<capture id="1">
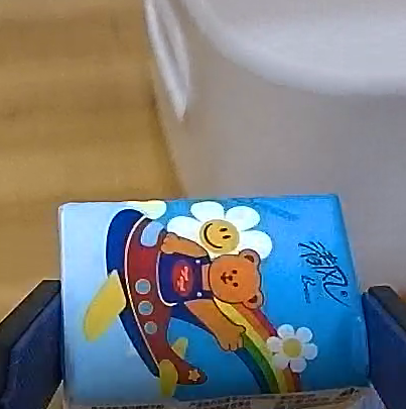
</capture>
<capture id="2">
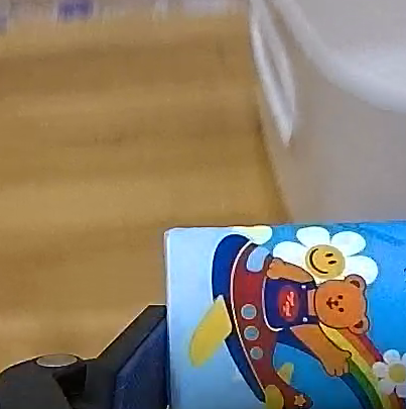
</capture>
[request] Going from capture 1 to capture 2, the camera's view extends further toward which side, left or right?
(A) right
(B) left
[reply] B
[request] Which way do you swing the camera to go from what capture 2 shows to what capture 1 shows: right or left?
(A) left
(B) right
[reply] B
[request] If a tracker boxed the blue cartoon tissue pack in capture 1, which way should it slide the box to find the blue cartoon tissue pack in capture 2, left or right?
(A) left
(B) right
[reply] B
